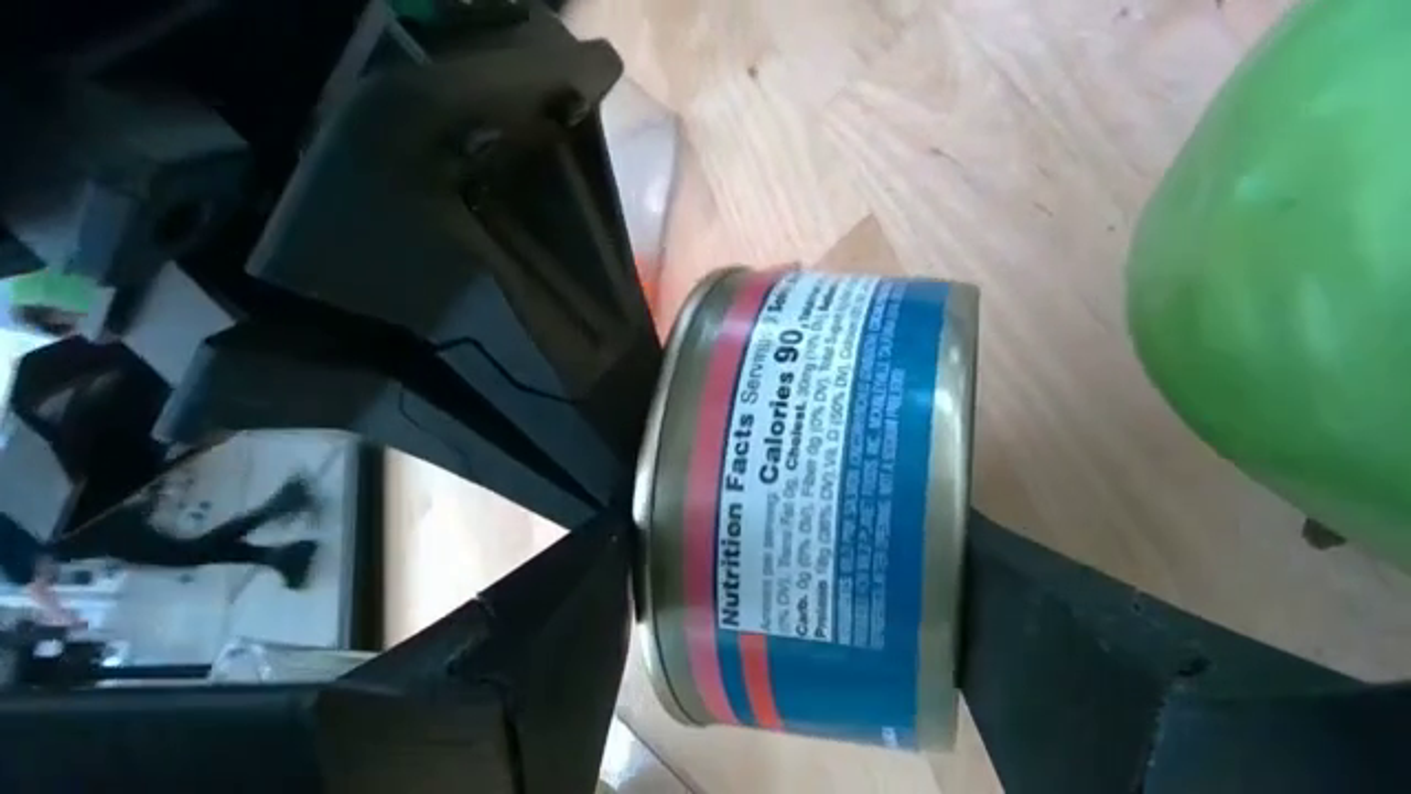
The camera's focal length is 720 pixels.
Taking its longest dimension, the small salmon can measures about 6.7 centimeters.
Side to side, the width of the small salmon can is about 4.1 centimeters.
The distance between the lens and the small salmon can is 9.0 centimeters.
